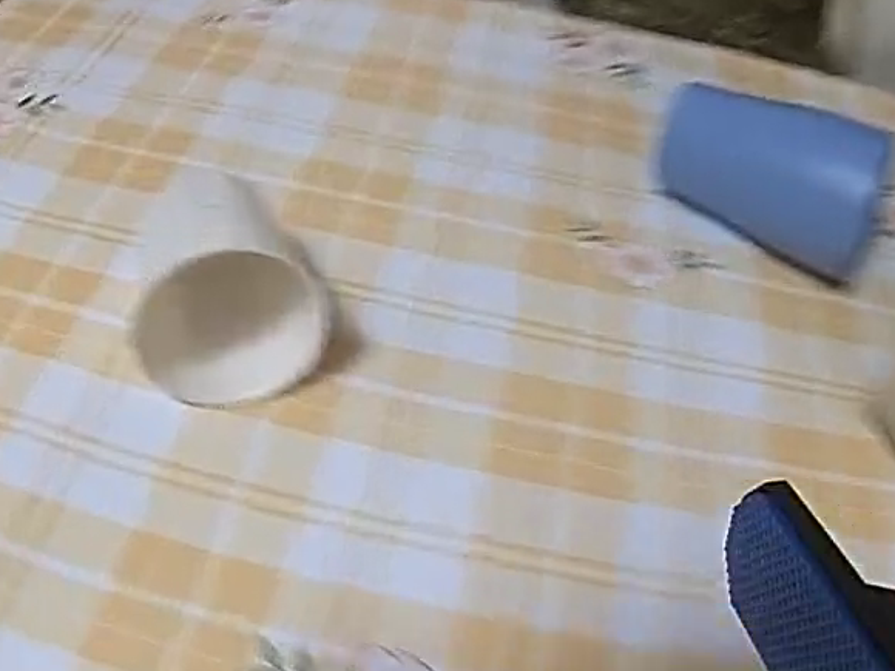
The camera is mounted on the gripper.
<question>the white cup at pixel (230,320), width
In cm, please.</question>
<answer>6.5</answer>
